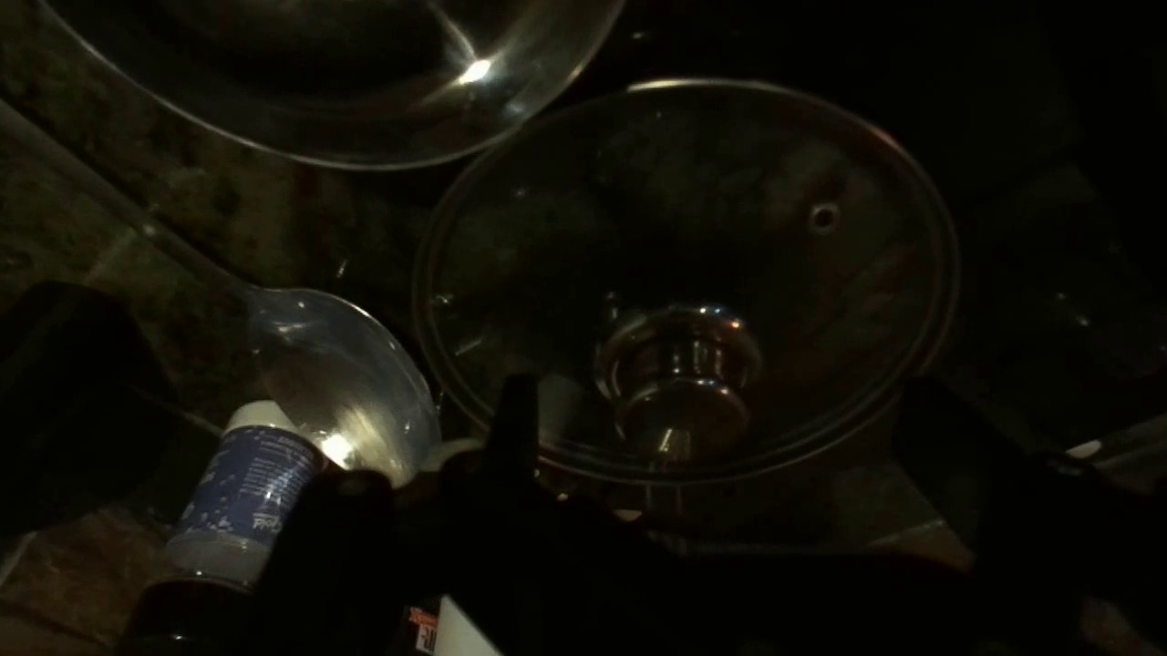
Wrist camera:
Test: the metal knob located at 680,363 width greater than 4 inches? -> No
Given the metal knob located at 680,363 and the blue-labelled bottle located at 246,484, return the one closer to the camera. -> The metal knob, by the look of it.
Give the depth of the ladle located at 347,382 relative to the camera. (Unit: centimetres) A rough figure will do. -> 26 centimetres.
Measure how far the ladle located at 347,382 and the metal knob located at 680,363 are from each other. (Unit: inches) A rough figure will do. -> I get 5 inches.
